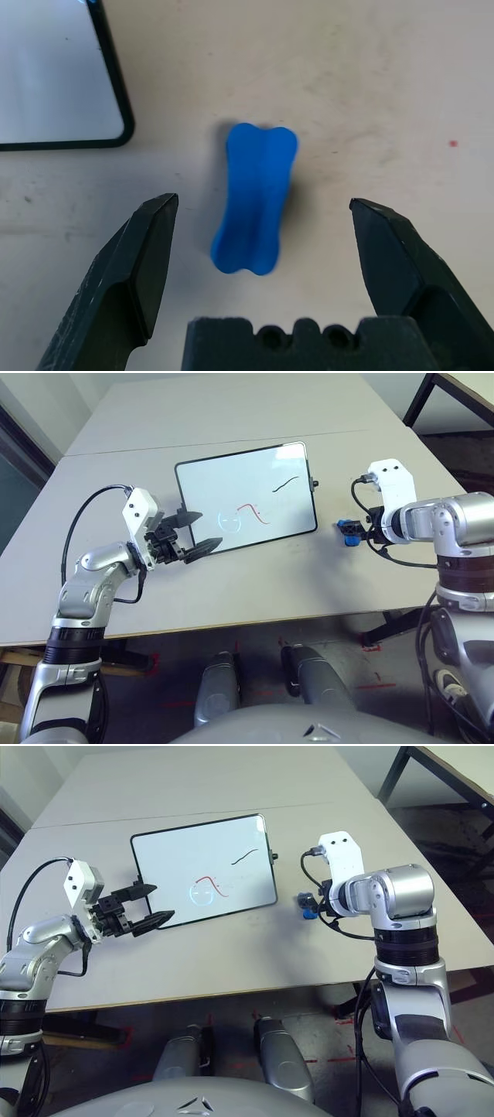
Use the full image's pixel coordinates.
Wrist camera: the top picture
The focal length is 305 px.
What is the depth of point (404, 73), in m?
0.155
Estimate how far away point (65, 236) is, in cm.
16.3
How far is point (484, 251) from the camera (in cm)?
15.1
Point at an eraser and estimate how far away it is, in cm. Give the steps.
Position in the image: (255, 198)
Edges: (243, 268), (264, 128)
Size in pixels = sqrt((264 - 243)^2 + (268 - 128)^2) = 142 px
Actual size: about 6.5 cm
Depth = focal length * actual size / size in pixels = 305 * 6.5 / 142 = 14.0 cm
